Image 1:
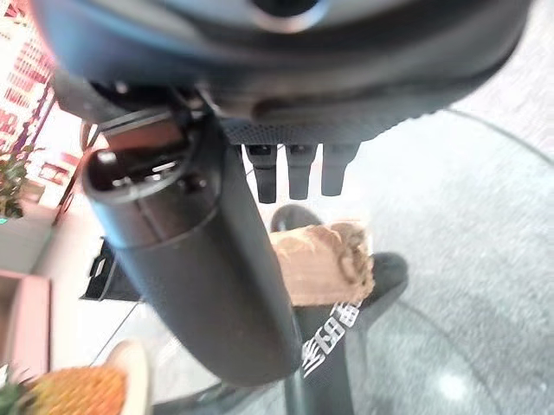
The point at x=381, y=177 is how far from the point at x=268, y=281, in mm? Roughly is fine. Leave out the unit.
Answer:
665
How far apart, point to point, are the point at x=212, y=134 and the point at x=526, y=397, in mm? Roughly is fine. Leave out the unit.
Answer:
597
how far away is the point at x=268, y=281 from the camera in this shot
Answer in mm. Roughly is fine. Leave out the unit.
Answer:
77
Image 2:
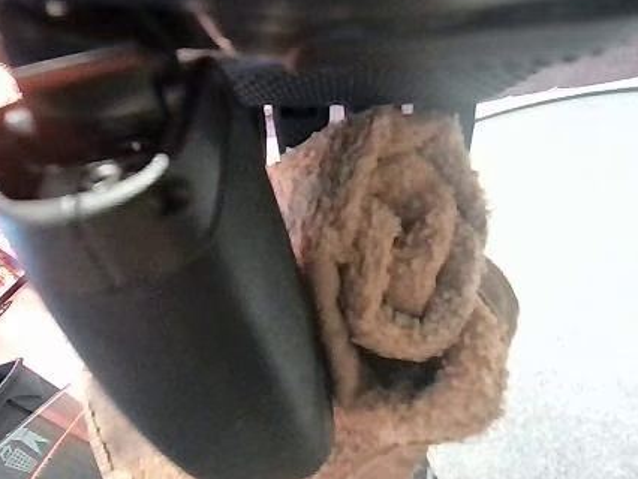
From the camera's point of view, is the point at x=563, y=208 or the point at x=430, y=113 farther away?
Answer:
point at x=563, y=208
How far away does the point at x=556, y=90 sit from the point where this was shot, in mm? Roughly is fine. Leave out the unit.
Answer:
907
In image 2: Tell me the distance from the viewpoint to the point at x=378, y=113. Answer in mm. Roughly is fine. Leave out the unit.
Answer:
77
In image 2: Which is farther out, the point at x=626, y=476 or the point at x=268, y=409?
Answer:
point at x=626, y=476
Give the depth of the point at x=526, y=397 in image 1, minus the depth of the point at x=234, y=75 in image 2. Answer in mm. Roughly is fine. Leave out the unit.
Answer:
320
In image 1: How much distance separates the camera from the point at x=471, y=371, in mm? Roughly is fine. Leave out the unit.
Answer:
439
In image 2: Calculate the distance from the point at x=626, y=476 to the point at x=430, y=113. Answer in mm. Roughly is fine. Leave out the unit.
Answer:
475
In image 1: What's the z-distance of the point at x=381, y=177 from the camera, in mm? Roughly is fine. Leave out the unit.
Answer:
672
